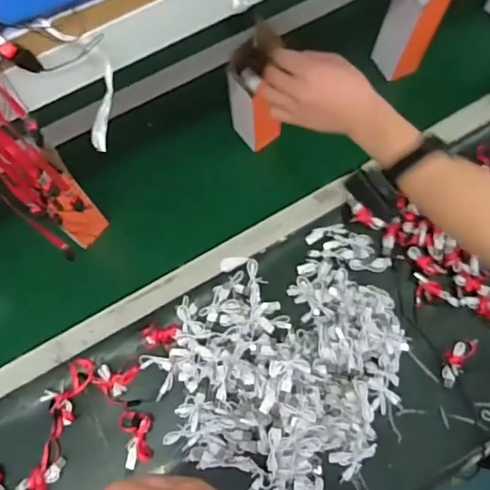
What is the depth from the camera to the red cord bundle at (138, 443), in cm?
69.9
